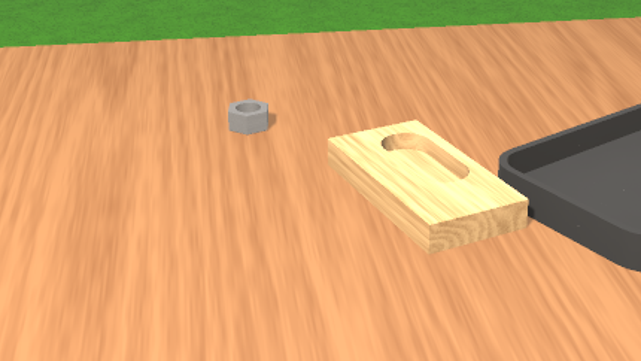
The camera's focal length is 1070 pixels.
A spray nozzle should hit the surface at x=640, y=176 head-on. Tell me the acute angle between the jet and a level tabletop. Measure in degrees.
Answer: 90 degrees.
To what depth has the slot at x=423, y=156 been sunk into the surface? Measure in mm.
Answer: 8 mm.
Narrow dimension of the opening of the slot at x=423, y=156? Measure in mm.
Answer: 24 mm.
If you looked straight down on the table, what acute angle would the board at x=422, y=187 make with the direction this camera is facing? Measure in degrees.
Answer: 25 degrees.
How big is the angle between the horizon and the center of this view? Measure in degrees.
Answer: 27 degrees.
